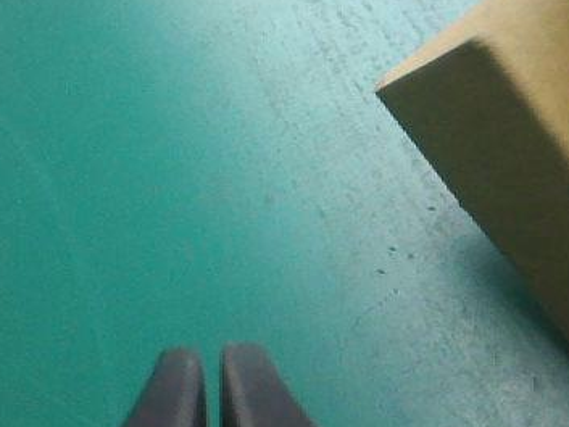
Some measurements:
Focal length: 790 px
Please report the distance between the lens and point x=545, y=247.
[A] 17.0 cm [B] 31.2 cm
[B]
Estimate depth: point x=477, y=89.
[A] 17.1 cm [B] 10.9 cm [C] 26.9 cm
[C]
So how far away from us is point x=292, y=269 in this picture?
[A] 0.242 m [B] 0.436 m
[B]
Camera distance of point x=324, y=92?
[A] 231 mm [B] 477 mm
[B]
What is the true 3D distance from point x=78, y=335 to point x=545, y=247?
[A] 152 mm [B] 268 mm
[B]
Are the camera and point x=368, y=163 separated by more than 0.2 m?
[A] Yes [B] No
[A]
